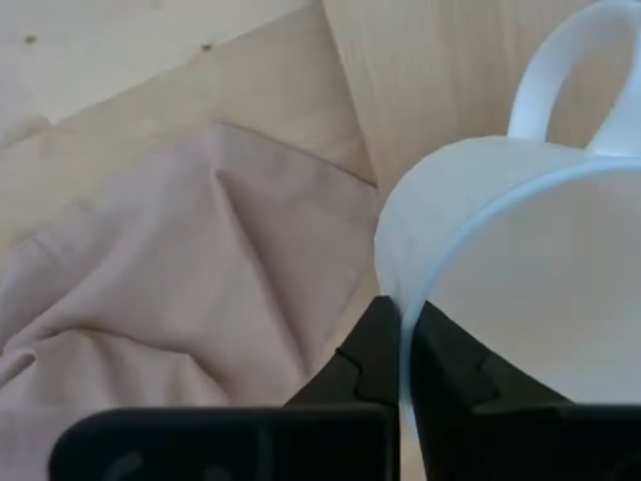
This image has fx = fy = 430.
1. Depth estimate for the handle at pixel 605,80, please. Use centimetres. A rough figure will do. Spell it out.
Seventeen centimetres
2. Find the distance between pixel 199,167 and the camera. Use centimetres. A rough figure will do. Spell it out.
Twenty-three centimetres
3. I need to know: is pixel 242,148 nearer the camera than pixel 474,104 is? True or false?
False
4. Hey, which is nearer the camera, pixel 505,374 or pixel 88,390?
Pixel 505,374
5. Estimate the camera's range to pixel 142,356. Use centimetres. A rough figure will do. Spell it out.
Twenty-six centimetres
